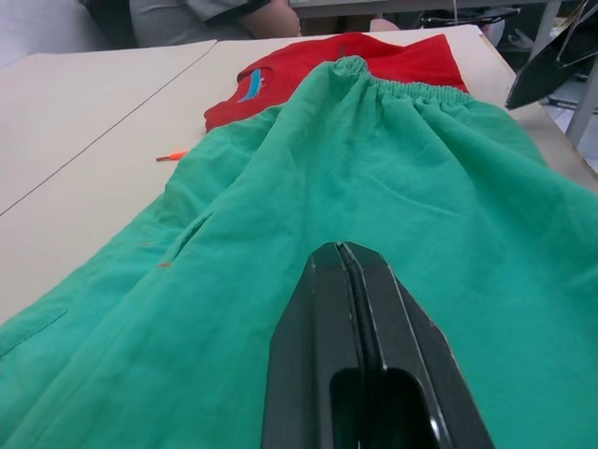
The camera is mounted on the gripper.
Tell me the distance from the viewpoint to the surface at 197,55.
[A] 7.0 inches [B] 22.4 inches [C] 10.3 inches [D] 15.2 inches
[B]
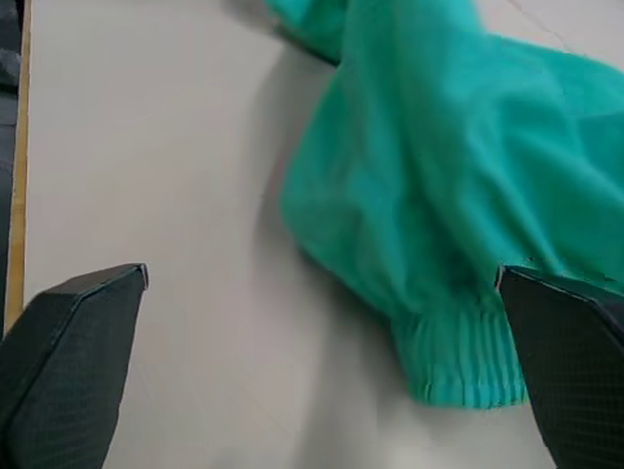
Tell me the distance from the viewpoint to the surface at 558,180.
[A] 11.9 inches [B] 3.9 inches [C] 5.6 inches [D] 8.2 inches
[C]
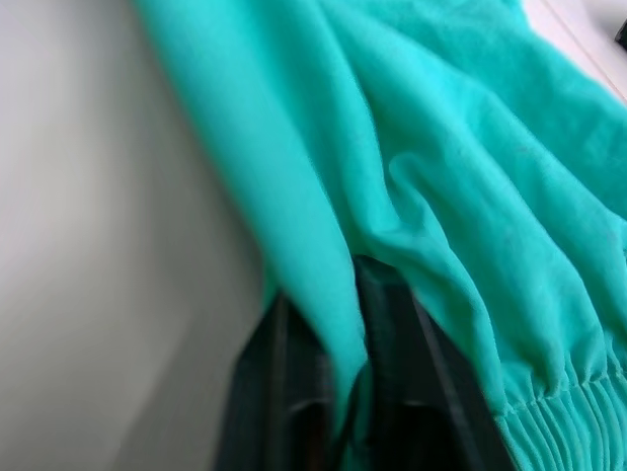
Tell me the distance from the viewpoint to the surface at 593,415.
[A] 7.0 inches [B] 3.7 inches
[B]
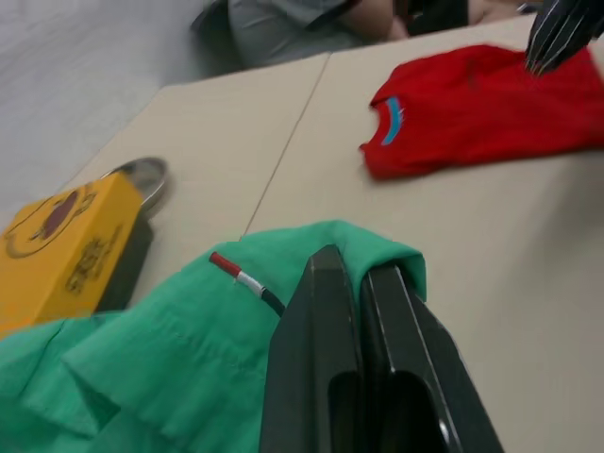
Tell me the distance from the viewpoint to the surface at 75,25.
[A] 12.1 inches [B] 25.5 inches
[B]
